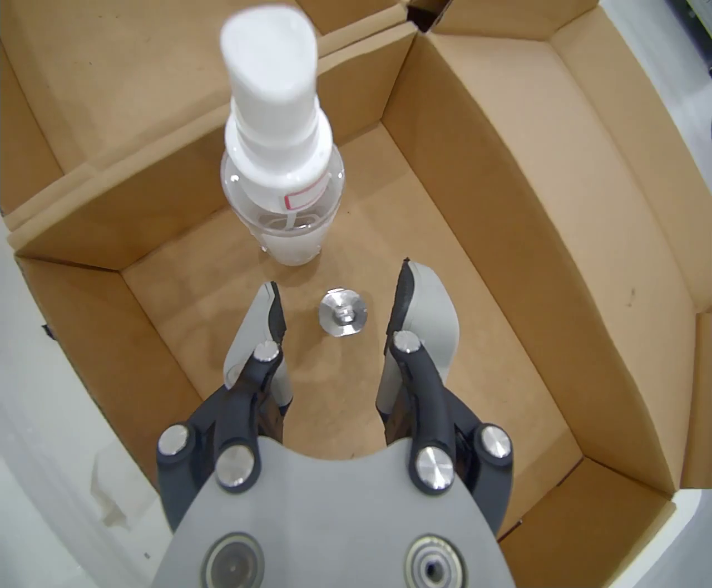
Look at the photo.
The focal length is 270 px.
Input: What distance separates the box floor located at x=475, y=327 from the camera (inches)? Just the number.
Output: 7.5
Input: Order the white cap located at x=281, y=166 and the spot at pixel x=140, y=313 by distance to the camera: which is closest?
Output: white cap located at x=281, y=166
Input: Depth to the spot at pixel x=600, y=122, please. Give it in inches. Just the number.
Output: 8.6
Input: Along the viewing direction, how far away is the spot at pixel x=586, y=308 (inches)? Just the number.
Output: 5.4
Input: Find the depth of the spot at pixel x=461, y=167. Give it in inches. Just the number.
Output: 6.1
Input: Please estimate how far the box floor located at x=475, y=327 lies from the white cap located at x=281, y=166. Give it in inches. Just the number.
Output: 7.1
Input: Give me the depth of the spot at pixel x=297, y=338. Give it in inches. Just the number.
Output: 6.8
